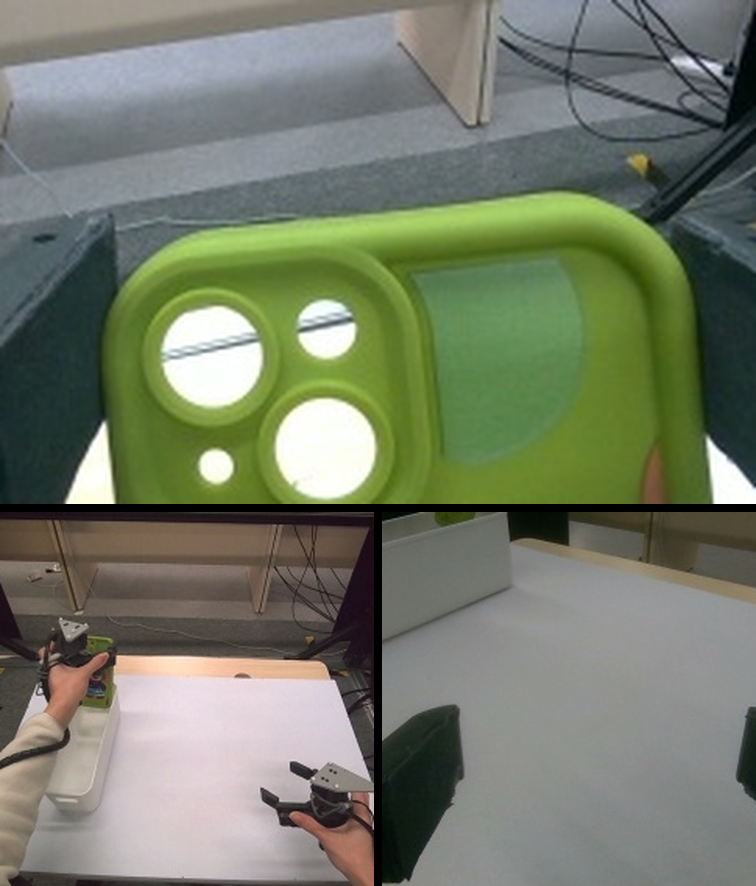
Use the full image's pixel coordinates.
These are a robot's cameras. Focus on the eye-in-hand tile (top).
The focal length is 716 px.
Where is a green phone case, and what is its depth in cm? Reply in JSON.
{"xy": [408, 419], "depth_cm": 8.8}
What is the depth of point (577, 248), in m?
0.089
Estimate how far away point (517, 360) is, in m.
0.089
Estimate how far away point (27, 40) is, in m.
1.455
